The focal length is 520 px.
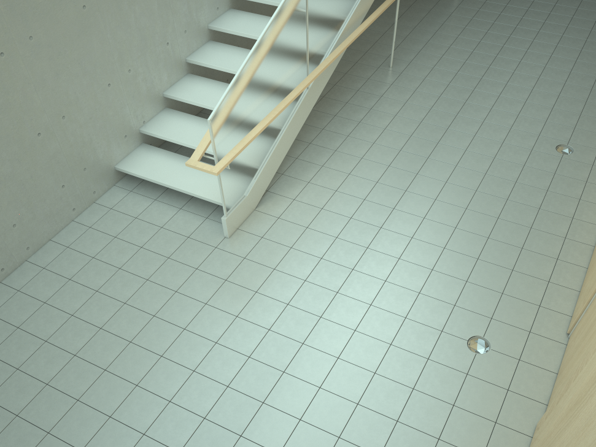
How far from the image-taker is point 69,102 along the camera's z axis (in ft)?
17.2

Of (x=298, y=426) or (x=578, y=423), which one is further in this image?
(x=298, y=426)

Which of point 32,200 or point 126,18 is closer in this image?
point 32,200

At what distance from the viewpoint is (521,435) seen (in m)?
3.50

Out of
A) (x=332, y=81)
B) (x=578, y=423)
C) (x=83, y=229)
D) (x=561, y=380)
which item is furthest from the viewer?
(x=332, y=81)

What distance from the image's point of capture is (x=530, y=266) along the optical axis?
190 inches

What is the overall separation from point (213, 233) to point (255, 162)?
786mm

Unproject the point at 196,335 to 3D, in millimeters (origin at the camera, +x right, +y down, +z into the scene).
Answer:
(-857, 916, 4305)

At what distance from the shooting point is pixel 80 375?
13.2ft

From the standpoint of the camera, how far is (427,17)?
8868 millimetres

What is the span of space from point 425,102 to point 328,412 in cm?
457

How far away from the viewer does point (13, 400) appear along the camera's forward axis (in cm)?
385

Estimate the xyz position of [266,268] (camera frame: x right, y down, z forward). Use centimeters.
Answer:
(-29, 41, 490)

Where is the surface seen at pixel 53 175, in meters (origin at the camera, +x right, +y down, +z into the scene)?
(-2.28, -0.42, 5.21)

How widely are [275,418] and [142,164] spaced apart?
334 cm

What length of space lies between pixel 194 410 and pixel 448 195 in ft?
11.3

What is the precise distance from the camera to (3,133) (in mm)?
4691

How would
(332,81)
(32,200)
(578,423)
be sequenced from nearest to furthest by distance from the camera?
(578,423)
(32,200)
(332,81)

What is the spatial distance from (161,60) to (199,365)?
3558 mm

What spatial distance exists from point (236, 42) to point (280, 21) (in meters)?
2.38

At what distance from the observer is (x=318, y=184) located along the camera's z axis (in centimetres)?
586

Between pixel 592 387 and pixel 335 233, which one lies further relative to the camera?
pixel 335 233

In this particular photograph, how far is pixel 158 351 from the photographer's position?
4.19m
